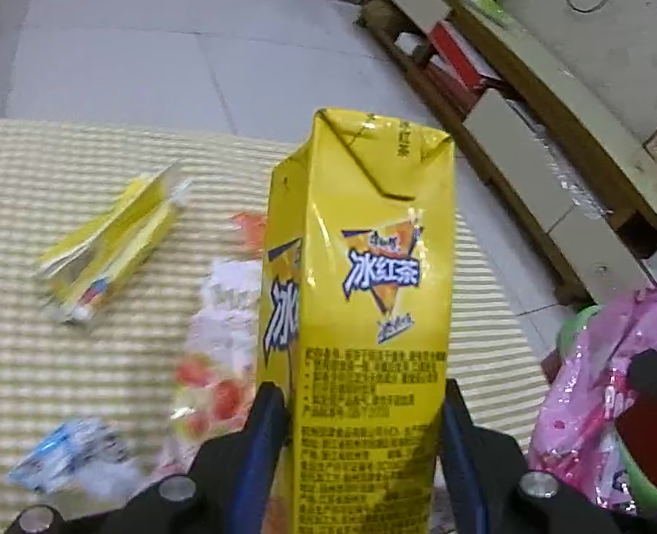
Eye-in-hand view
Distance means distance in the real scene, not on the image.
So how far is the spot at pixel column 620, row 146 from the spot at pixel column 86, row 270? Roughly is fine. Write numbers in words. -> One hundred forty-one centimetres.
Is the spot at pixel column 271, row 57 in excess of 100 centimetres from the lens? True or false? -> True.
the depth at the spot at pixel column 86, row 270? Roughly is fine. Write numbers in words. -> Twenty-seven centimetres.
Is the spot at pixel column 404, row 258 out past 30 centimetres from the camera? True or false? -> False.
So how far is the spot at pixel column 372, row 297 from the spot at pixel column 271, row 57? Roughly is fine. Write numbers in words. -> One hundred sixty centimetres.
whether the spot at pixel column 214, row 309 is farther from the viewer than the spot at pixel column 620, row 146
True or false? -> False.
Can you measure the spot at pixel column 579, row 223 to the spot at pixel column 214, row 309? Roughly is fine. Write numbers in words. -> One hundred twenty-three centimetres.
